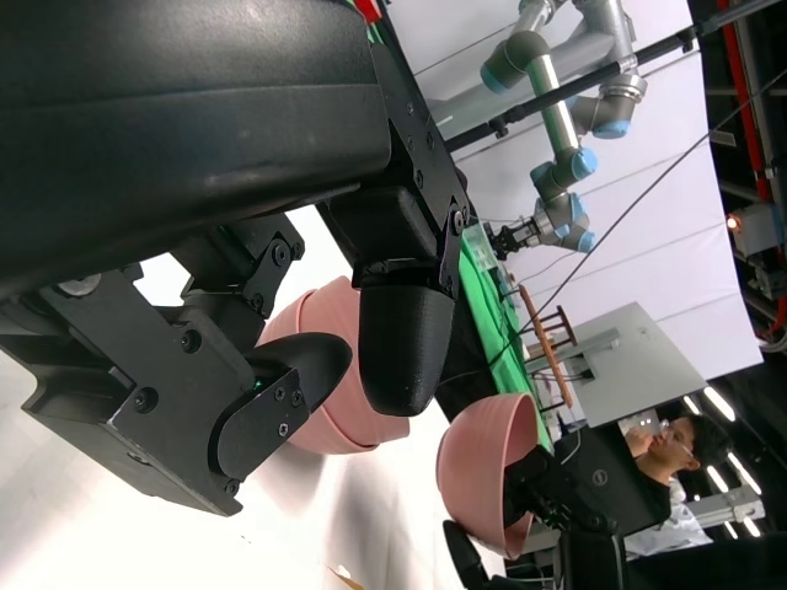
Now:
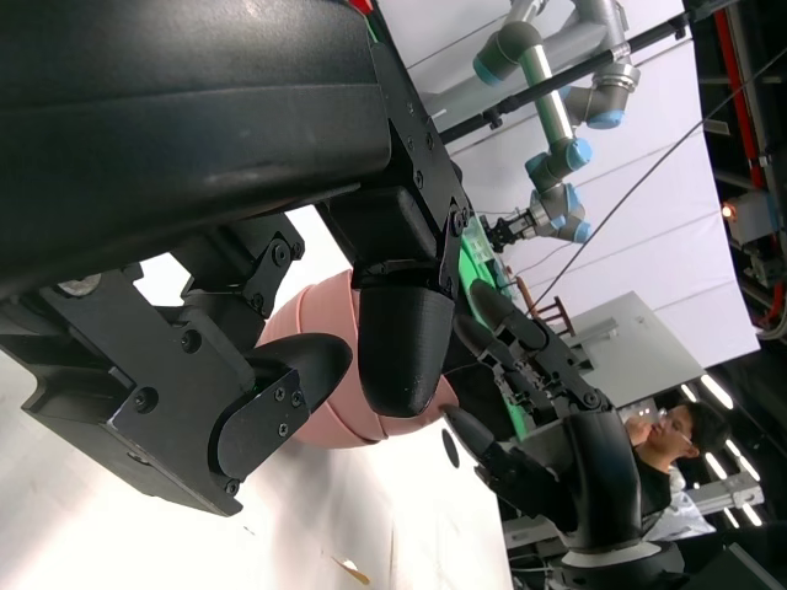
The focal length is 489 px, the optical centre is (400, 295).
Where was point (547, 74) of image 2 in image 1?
[554, 84]
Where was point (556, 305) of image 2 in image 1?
[558, 314]
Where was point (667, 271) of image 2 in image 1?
[670, 281]
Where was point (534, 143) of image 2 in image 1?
[539, 152]
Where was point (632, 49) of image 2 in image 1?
[639, 61]
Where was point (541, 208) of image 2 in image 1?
[545, 216]
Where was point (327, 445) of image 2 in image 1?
[323, 451]
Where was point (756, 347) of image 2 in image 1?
[760, 359]
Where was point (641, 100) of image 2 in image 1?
[647, 111]
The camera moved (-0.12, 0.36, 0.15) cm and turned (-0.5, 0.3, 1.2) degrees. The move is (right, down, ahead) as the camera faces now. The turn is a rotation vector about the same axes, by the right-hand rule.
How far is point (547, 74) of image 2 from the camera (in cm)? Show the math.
Match in image 1: (554, 84)
Lens distortion: small
Without the rotation = (554, 84) rotated by (0.5, -0.3, -1.2) degrees = (547, 76)
Parallax in y = 76 - 74 = 2 px, too small to triangulate
Estimated depth ≈ 149.3 cm
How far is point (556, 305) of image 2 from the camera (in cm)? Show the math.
Match in image 1: (558, 314)
Lens distortion: small
Without the rotation = (558, 314) rotated by (0.5, -0.3, -1.2) degrees = (555, 306)
Parallax in x = 555 - 556 = -1 px, too small to triangulate
Estimated depth ≈ 155.0 cm
